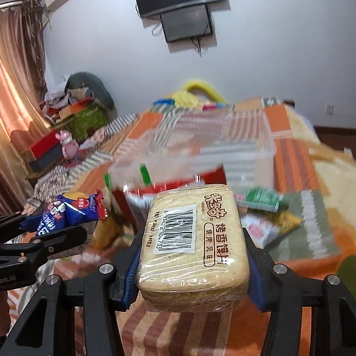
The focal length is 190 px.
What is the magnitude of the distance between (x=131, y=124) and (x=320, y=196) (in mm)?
814

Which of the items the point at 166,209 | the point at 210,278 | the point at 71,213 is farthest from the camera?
the point at 71,213

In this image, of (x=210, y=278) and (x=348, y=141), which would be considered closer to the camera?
(x=210, y=278)

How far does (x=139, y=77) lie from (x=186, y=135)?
129.3 cm

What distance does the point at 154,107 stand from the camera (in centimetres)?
87.5

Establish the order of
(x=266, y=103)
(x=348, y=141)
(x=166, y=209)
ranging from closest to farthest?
1. (x=166, y=209)
2. (x=266, y=103)
3. (x=348, y=141)

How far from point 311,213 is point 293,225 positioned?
0.037m

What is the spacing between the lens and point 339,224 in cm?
15.3

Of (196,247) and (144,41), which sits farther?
(144,41)

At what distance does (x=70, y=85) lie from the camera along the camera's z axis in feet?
5.154

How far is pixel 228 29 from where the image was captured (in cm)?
113.8

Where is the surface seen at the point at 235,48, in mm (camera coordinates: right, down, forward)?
(437, -1062, 1230)

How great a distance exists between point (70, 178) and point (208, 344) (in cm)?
63.1

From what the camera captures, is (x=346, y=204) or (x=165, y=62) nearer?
(x=346, y=204)

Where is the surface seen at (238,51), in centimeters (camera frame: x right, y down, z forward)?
(46.9, -104.1, 124.0)

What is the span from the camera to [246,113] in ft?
2.210

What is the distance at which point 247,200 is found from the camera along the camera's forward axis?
19.0 cm

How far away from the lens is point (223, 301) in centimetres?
7.2

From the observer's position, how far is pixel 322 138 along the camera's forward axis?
4.385 ft

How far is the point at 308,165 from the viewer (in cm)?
24.5

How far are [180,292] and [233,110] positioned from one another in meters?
0.764

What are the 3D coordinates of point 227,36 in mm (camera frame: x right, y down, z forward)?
(370, -1144, 1186)

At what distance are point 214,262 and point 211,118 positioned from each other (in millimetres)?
686
